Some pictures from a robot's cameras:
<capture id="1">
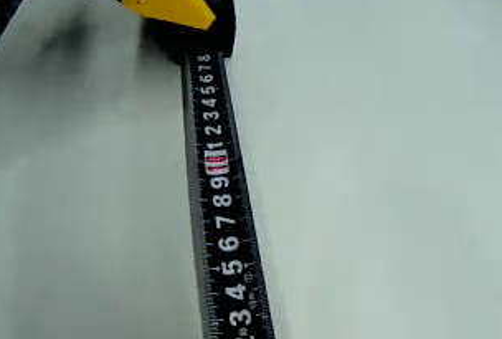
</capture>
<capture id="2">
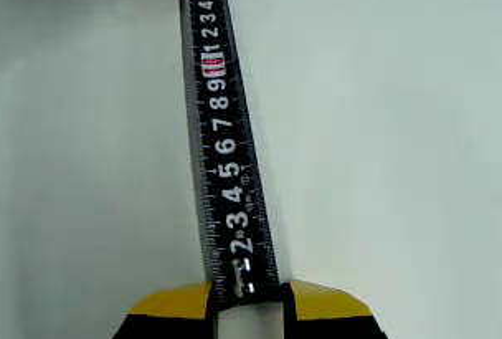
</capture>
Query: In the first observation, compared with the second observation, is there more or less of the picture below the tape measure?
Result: less
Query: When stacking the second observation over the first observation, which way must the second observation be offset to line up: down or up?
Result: down
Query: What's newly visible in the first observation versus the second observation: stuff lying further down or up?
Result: up
